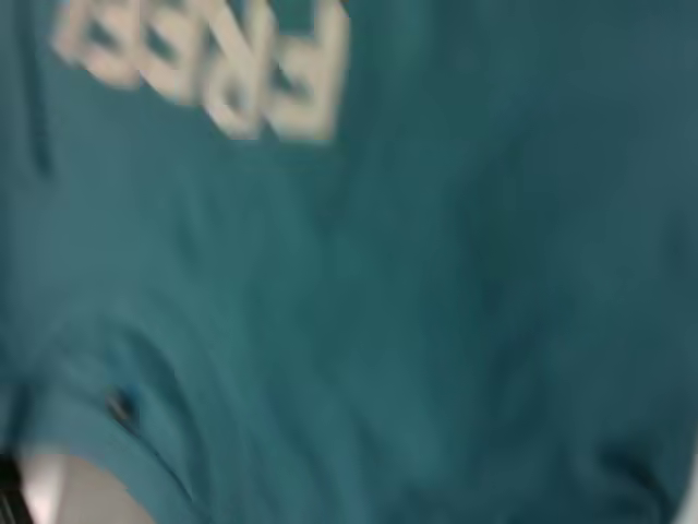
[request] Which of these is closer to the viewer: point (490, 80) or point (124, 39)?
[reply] point (490, 80)
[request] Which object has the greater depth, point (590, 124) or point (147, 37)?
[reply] point (147, 37)
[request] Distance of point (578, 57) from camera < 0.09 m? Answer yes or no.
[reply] No
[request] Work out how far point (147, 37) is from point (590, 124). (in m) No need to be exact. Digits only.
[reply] 0.21
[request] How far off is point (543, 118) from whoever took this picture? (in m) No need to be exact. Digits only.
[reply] 0.21
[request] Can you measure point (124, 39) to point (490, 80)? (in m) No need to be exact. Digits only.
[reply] 0.19
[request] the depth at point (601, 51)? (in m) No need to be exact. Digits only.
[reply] 0.20
